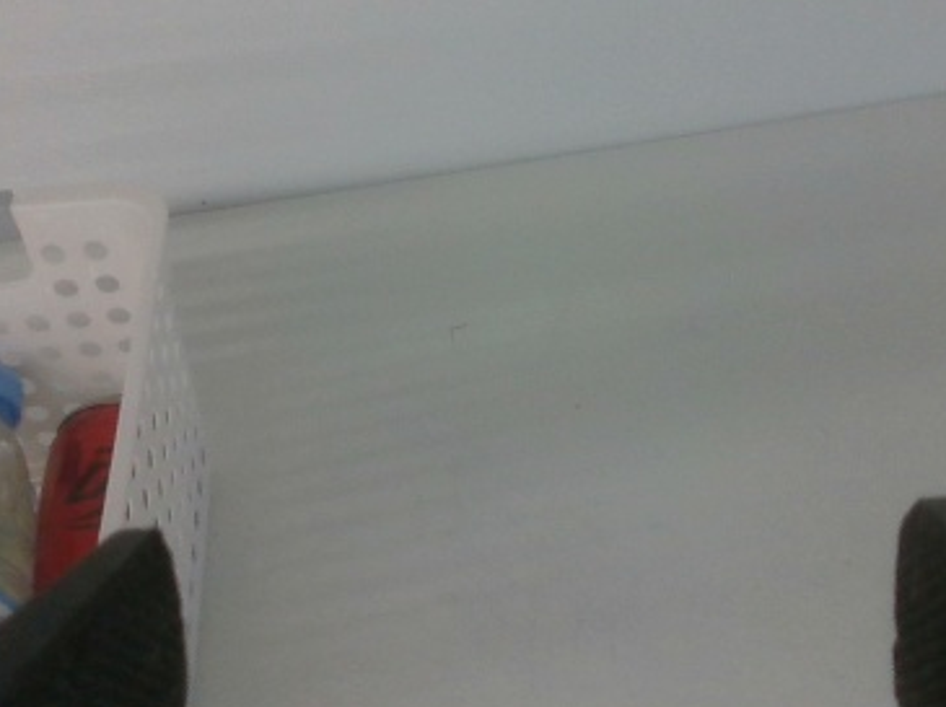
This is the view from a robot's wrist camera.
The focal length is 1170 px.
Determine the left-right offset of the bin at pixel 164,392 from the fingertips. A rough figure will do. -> Something like 12 centimeters left.
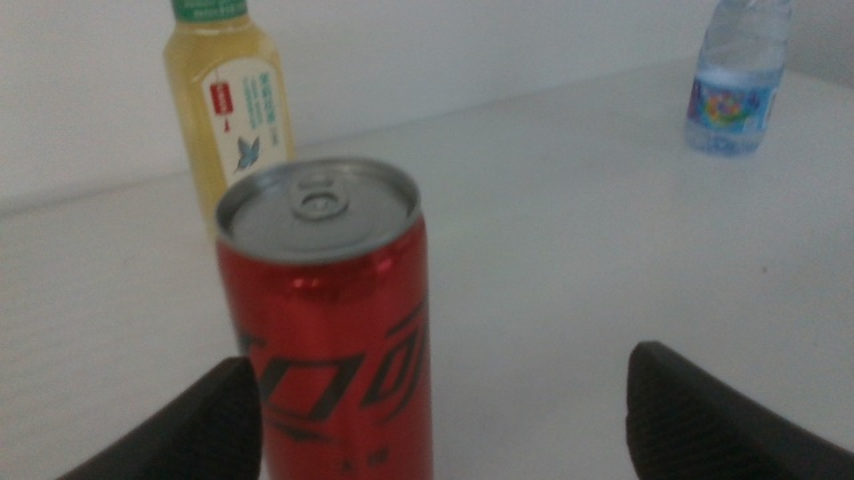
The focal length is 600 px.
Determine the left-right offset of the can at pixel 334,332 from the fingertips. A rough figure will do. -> Something like 3 centimeters left.
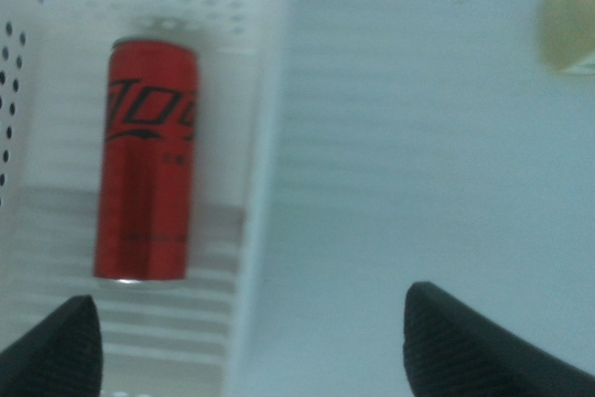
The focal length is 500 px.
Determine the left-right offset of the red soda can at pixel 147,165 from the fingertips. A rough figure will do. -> Something like 6 centimeters left.
